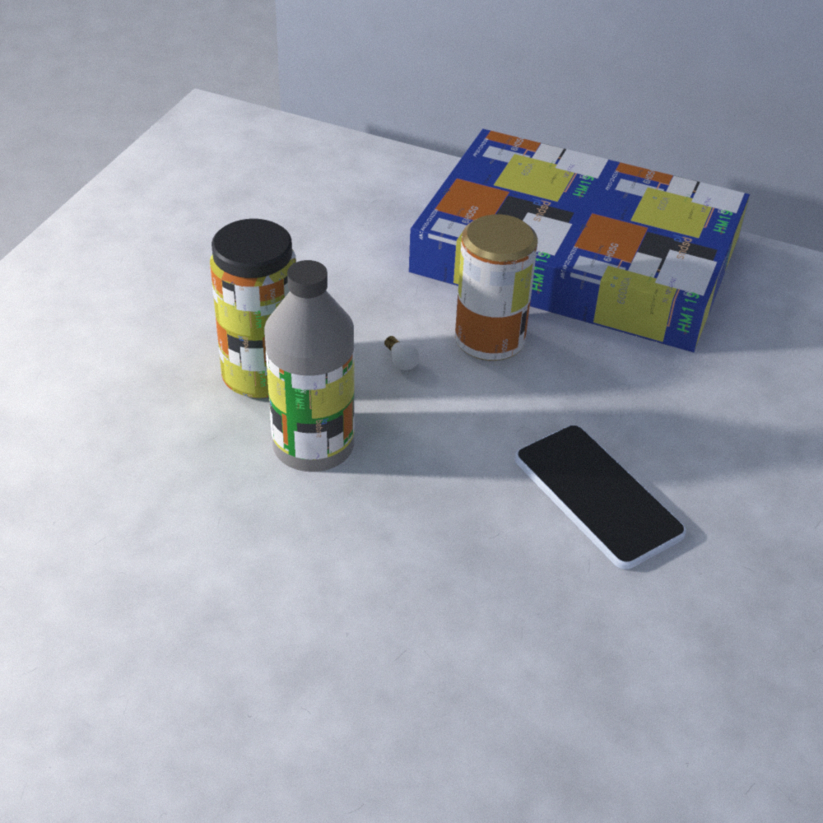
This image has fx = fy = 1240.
The box at (592, 234) and the phone at (600, 496) differ in depth, and the closer of them is the phone.
Looking at the bottle at (310, 373) and the spot at (615, 172), what sits nearer the lens is the bottle at (310, 373).
Comparing the jar at (248, 297) with the spot at (541, 211), the nearer to the camera is the jar at (248, 297).
The range from the camera to the spot at (708, 266) is 45.7 inches.
Along the camera's viewing axis, the spot at (565, 433) is 41.7 inches out.
A string stretched from the spot at (708, 266) to the jar at (248, 297) would measure 17.4 inches.
